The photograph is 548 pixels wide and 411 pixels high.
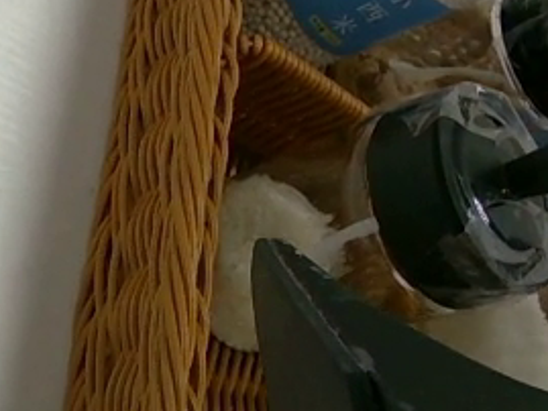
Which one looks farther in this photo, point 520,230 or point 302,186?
point 302,186

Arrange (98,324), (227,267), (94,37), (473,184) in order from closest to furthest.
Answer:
(473,184) < (98,324) < (227,267) < (94,37)

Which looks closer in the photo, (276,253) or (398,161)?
(276,253)

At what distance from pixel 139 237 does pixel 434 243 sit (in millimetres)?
87

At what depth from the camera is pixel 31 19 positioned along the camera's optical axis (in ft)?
0.90

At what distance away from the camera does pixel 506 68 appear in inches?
12.90

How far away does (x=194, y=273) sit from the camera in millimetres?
215

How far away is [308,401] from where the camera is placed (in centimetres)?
10.2

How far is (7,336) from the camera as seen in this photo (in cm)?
23.5

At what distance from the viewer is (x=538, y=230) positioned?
9.32 inches

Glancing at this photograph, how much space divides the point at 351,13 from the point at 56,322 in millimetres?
155

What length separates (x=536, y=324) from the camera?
0.27 m

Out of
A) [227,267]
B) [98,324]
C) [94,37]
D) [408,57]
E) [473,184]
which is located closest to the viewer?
[473,184]

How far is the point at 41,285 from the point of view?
0.817ft

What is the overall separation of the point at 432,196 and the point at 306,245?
5.2cm

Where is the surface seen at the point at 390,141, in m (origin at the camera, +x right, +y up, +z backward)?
(0.031, 0.018, -0.229)

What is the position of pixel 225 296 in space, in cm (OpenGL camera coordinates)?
(-1.7, -3.0, -26.9)

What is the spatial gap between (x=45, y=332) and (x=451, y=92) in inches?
5.55

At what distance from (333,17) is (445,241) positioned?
0.12 metres

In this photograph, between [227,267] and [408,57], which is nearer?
[227,267]

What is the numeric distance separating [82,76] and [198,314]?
115 mm

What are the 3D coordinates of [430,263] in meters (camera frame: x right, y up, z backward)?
(0.041, -0.015, -0.222)

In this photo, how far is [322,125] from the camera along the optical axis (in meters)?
0.30
